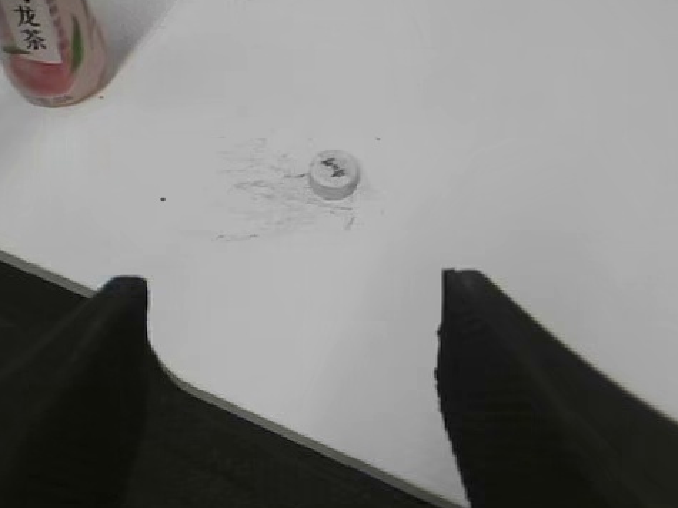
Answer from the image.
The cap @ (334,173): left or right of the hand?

Right.

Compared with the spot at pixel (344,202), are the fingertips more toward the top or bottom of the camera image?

Bottom.

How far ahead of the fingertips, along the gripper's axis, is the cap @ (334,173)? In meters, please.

0.275m.

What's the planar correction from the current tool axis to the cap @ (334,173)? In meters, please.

Right 0.026m and down 0.093m.

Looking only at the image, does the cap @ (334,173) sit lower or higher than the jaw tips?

Higher.

